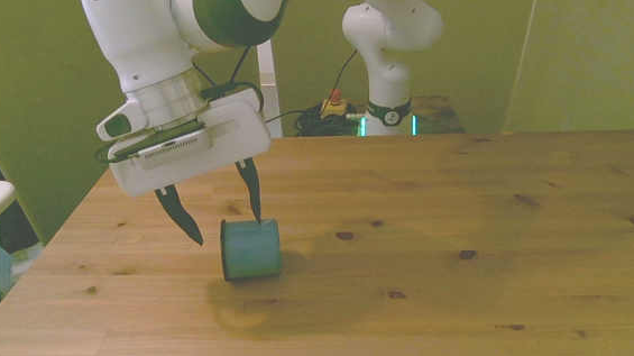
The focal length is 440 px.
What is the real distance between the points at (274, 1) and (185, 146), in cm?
20.5
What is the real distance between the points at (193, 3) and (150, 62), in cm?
8.0
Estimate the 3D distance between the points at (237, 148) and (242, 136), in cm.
1.8
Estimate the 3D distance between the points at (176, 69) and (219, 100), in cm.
6.5
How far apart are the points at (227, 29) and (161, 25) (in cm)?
7.6
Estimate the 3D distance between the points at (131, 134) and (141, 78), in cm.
7.5
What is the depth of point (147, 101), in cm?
49.7
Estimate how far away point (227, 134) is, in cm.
54.6
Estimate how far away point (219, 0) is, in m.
0.46
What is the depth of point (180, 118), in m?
0.52
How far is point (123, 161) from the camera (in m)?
0.54
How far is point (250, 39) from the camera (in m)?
0.49
